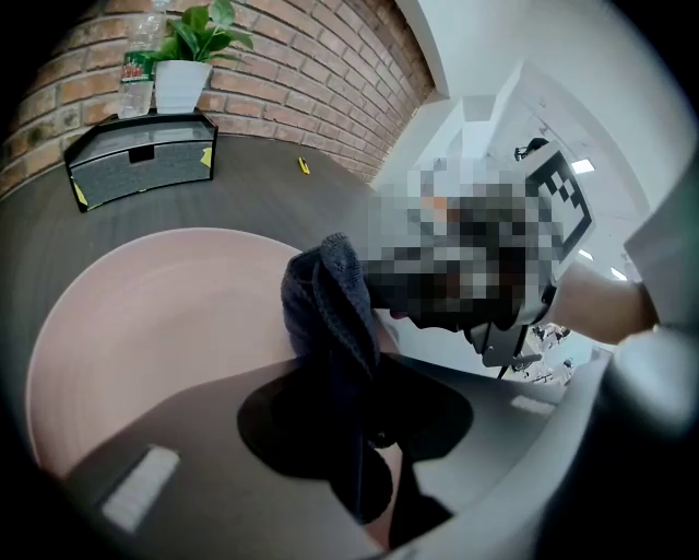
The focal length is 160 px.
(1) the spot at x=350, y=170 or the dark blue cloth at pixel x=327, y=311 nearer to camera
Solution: Should be the dark blue cloth at pixel x=327, y=311.
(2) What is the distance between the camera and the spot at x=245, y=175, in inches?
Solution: About 9.1in from the camera.
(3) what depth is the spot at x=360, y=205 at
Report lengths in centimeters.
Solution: 37.7cm or so.
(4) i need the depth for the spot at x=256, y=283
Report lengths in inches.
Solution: The depth is 5.2in.
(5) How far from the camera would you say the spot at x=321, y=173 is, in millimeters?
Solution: Roughly 401mm from the viewpoint.
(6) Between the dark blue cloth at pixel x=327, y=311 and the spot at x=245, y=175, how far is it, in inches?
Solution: Around 11.8in.
